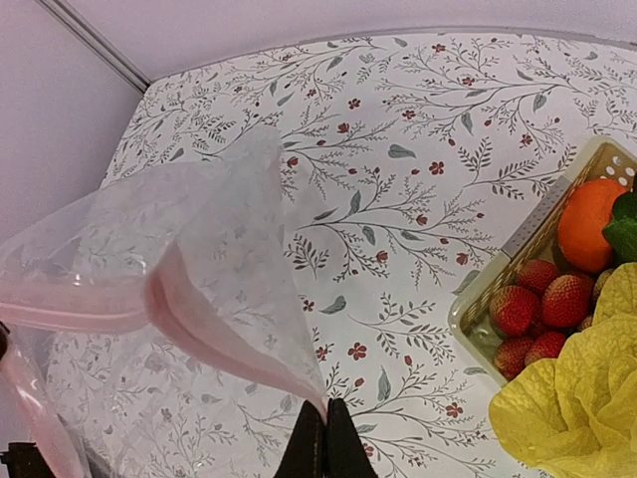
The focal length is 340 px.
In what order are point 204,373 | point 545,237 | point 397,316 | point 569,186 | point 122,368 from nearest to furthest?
1. point 569,186
2. point 545,237
3. point 397,316
4. point 204,373
5. point 122,368

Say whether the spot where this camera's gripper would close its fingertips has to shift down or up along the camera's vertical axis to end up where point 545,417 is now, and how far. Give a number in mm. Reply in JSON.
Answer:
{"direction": "down", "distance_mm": 59}

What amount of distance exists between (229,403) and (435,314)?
0.811 feet

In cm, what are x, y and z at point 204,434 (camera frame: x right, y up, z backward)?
(-13.9, -23.7, -34.6)

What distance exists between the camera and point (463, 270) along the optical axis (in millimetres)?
292

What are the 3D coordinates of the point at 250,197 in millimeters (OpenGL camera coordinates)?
(-86, 49, -413)

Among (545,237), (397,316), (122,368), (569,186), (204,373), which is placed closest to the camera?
(569,186)

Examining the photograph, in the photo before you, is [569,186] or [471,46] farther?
[471,46]

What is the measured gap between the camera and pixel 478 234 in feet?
0.976

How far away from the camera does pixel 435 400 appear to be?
262 millimetres

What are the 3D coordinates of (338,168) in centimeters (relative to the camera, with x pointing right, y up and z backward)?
(2.2, 7.8, -37.9)

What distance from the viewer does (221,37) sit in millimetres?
529

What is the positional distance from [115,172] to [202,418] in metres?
0.475

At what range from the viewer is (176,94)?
57.8cm

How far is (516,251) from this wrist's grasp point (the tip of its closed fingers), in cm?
17.6

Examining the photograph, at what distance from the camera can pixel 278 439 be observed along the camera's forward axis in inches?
12.28

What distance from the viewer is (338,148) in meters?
0.388

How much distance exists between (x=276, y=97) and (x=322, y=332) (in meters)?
0.334

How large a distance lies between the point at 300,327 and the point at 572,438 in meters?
0.260

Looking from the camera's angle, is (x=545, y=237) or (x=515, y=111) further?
(x=515, y=111)

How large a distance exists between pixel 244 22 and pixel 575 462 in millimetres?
663

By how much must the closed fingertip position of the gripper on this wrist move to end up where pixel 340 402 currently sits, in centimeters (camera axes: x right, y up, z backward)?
(0.5, 0.6, 0.6)

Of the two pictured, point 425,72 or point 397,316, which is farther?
point 425,72

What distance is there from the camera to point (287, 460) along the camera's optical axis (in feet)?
0.203

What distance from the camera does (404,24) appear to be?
43.0 centimetres

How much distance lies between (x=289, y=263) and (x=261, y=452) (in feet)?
0.699

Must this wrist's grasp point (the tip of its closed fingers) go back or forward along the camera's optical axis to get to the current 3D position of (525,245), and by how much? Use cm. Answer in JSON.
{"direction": "forward", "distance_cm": 11.6}
